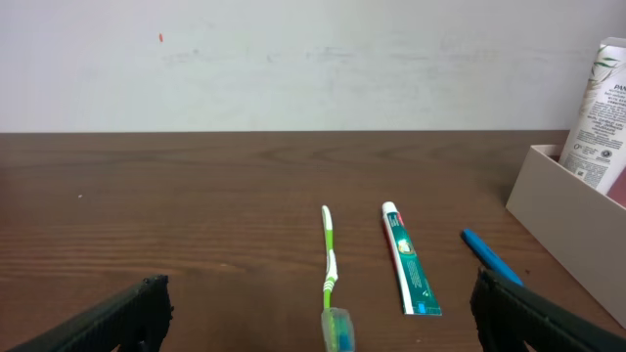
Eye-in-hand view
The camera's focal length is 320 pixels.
Tool tip moves 30 cm along its heading. Still short of the tube at (594, 151) afterwards?
No
How far is the tube at (594, 151) displaced sideways from the gripper fingers (cm)? Answer in a sentence.
The arm's lateral step to align the jaws with the tube at (594, 151) is 28.5 cm to the right.
